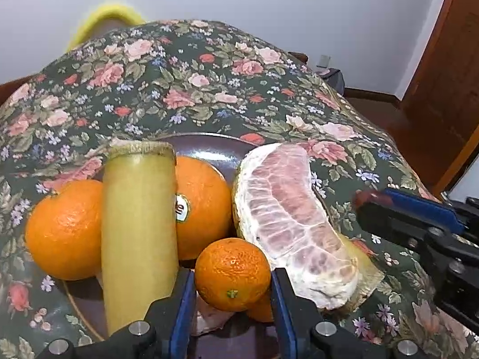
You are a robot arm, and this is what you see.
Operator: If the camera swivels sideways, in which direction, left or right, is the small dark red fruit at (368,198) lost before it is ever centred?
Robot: left
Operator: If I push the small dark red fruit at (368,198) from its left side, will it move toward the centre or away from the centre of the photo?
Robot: away from the centre
